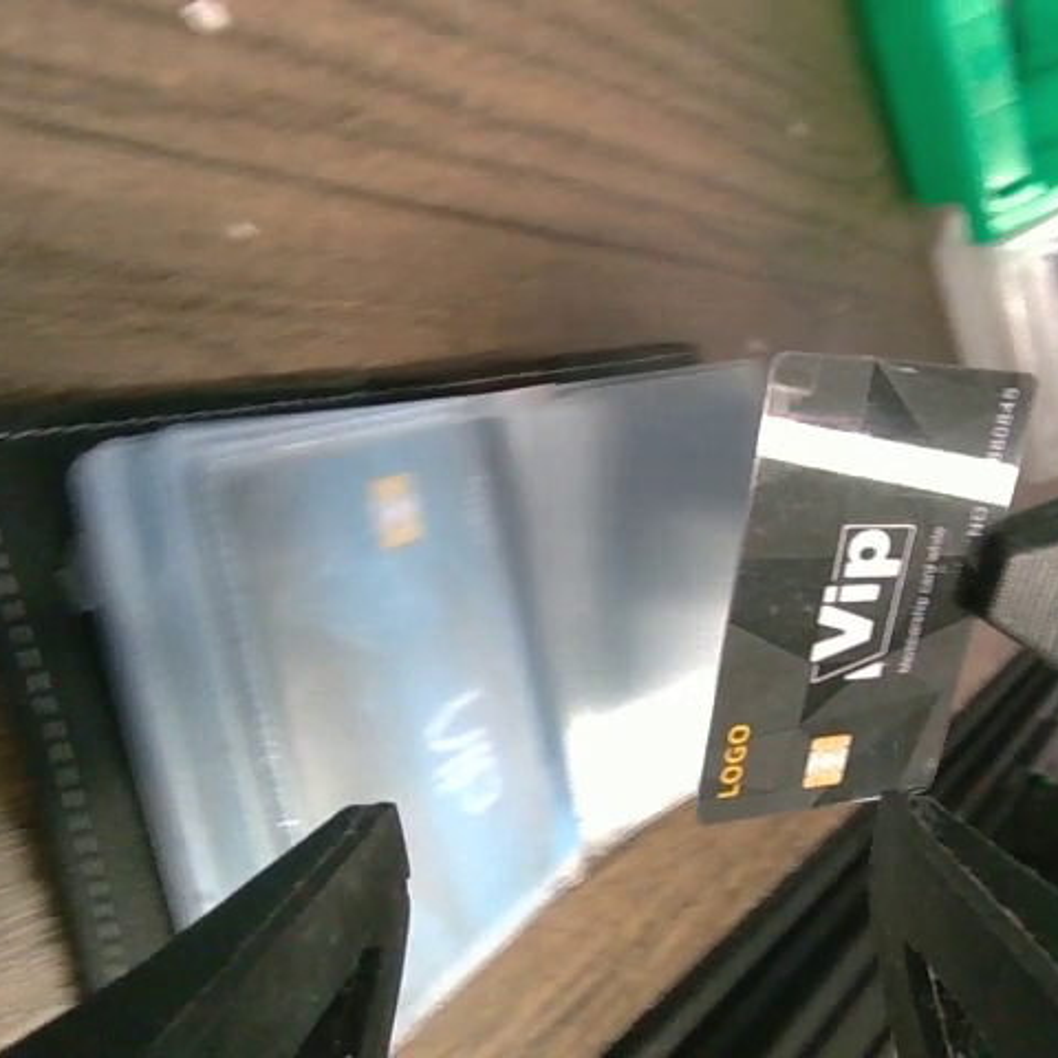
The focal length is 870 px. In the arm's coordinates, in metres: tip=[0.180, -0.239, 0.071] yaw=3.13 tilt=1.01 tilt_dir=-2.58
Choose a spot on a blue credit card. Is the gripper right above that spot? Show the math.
Blue credit card: at (395, 684)
Going straight down, the gripper lands at: (360, 784)
Gap right in the image ≈ 0.007 m
Gap up in the image ≈ 0.014 m
Image right, in the arm's axes = (cos(yaw), sin(yaw)) = (cos(3.13), sin(3.13)) = (-1.000, 0.012)
Image up, in the arm's axes = (-sin(yaw), cos(yaw)) = (-0.012, -1.000)
Move = gap right · image right + gap up · image up = 0.007 · (-1.000, 0.012) + 0.014 · (-0.012, -1.000) = (-0.007, -0.014) m
Goal = tip + move = (0.180, -0.239) + (-0.007, -0.014) = (0.173, -0.253) m
Distance to move = √((-0.007)² + (-0.014)²) = 0.016 m
Lined up (within 0.02 m)? 0.016 < 0.02, so yes
